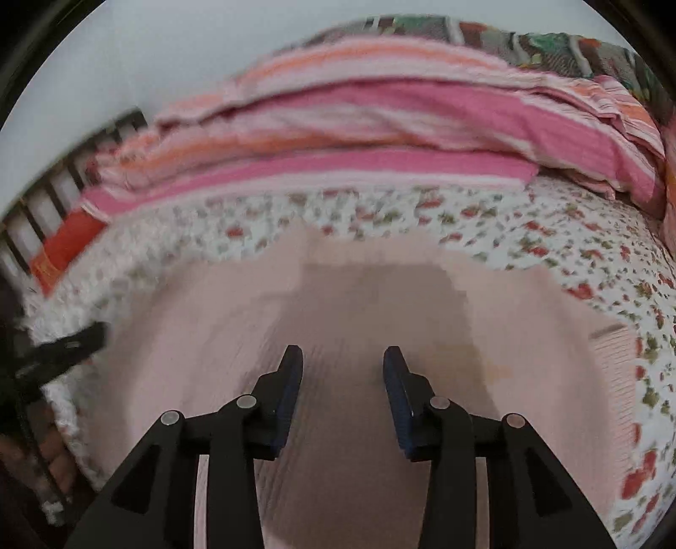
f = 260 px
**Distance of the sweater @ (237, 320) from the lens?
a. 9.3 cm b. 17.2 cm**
b

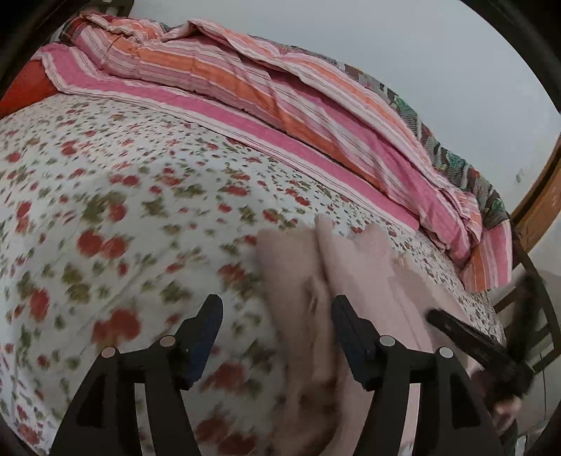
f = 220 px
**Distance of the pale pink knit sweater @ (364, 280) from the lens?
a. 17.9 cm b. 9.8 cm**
a

